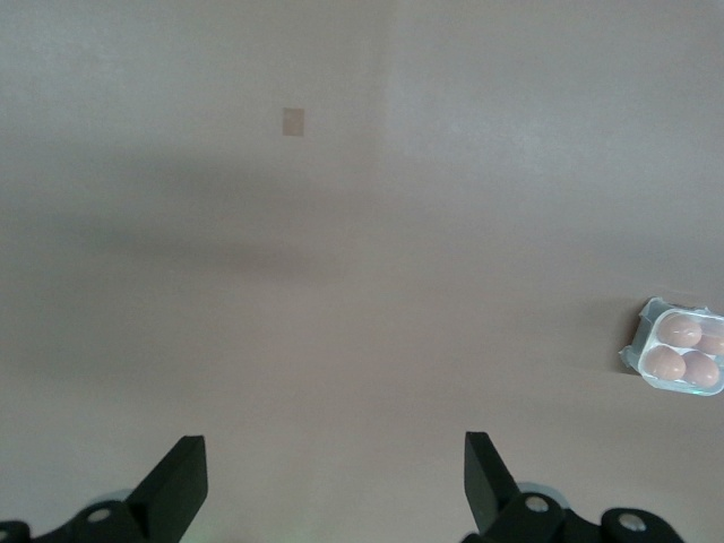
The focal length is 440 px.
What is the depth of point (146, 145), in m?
0.497
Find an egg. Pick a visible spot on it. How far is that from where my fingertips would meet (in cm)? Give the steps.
Where the fingertips would meet: at (337, 442), depth ~ 16.4 cm
Egg: at (677, 330), depth ~ 53.1 cm
Ahead = object depth - fingertip depth = 53.1 - 16.4 = 36.7 cm
Right of the fingertips ~ 39.1 cm
Down from the fingertips ~ 0.4 cm
Total distance = sqrt(ahead**2 + right**2 + down**2) = sqrt(36.7**2 + 39.1**2 + 0.4**2) = 53.6 cm
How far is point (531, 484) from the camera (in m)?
0.652
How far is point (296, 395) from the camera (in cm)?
59.8
